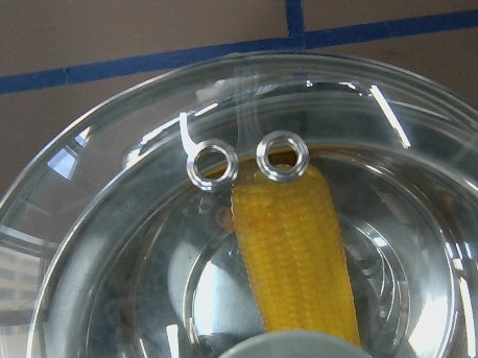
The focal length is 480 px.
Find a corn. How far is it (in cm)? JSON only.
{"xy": [287, 223], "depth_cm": 22.4}
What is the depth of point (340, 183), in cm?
24.5
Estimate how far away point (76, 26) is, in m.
0.286
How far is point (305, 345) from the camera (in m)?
0.149
